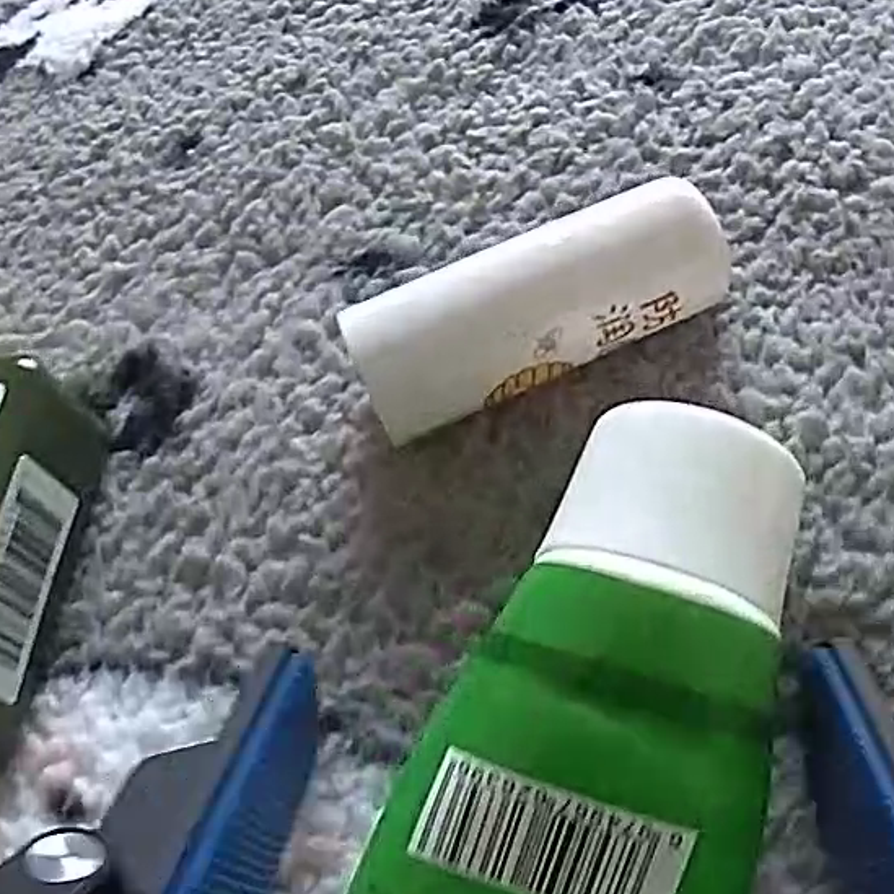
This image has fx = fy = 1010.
- the white tube near [538, 308] depth estimate: 13.2 centimeters
- the white tube near [538, 308] width across: 1.9 centimeters
- the white tube near [538, 308] major axis length: 5.3 centimeters
